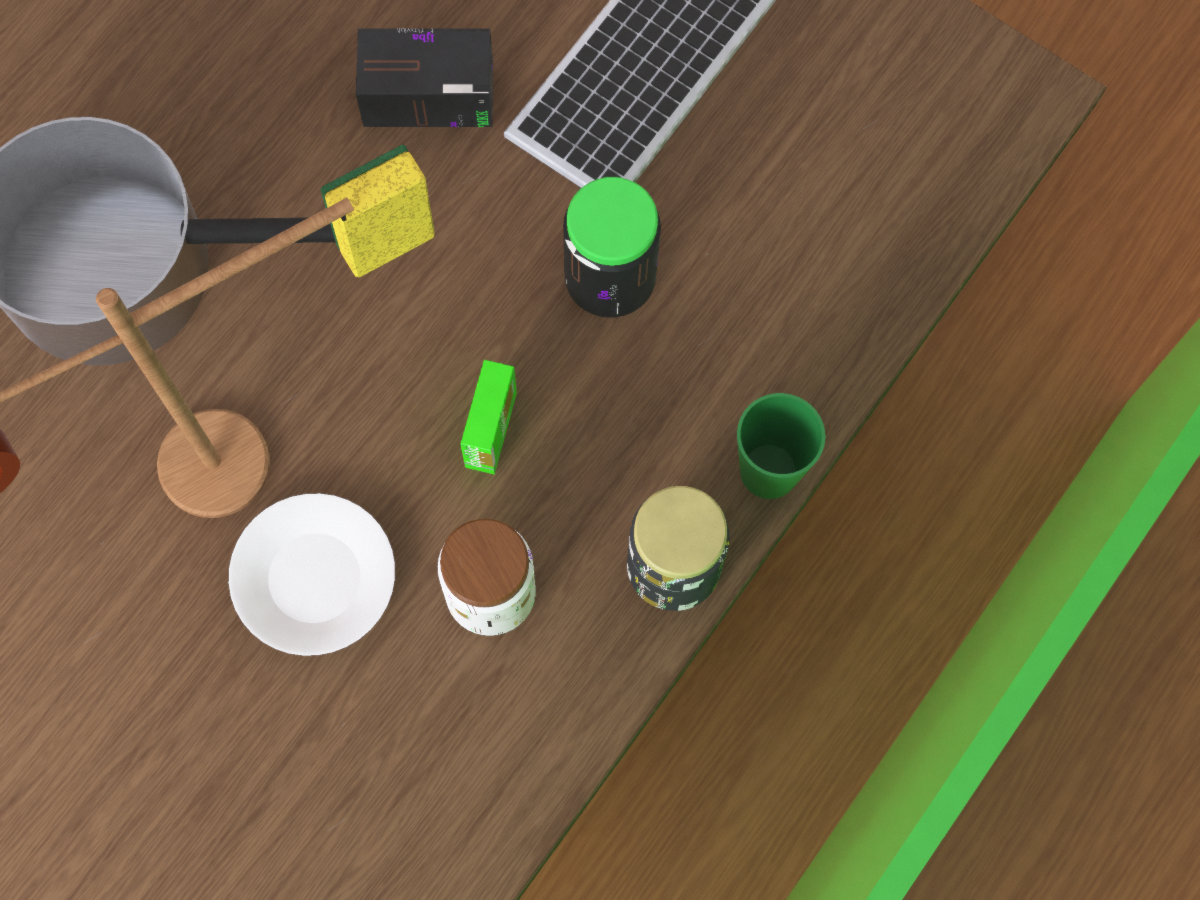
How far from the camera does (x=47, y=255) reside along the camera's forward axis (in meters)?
1.807

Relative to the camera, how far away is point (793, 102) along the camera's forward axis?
1865 millimetres

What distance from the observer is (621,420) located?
1769 millimetres

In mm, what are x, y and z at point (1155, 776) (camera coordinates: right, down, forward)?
(664, 390, 2290)

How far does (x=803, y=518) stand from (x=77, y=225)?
0.982 metres

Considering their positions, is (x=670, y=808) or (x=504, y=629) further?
(x=670, y=808)

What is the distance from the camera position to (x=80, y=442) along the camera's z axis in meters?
1.758

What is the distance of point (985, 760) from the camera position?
1333 mm

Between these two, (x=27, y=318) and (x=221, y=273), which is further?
(x=27, y=318)

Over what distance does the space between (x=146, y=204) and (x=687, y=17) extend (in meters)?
0.552

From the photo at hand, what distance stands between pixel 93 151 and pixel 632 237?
52.0 centimetres

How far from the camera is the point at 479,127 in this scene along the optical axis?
1854 mm

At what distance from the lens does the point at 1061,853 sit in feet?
7.422

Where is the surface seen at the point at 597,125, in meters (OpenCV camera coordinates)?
(-0.002, -0.311, 1.837)

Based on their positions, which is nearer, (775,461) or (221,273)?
(221,273)

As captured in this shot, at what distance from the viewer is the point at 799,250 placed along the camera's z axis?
71.64 inches

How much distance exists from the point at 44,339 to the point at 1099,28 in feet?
5.001
